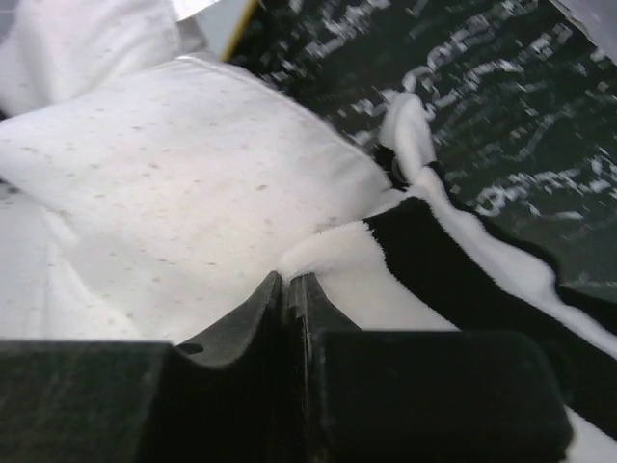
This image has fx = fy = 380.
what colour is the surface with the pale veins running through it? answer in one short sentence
it's a dark green, almost black.

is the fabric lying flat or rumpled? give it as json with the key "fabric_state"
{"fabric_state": "rumpled"}

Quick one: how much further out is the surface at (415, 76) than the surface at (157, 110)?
26.4 centimeters.

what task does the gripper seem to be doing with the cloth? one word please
folding

